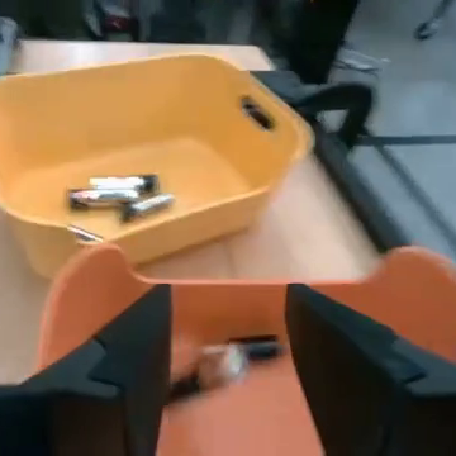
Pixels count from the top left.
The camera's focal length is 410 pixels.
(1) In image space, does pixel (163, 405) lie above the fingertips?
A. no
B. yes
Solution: A.
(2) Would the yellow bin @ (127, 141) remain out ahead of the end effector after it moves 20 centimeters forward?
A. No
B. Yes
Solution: B.
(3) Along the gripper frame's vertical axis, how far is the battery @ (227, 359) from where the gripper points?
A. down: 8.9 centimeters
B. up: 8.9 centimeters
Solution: A.
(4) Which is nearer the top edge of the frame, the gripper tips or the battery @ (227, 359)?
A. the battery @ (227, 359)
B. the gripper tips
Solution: B.
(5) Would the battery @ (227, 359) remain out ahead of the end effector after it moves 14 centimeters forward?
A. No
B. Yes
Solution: A.
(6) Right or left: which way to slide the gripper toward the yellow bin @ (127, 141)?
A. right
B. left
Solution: B.
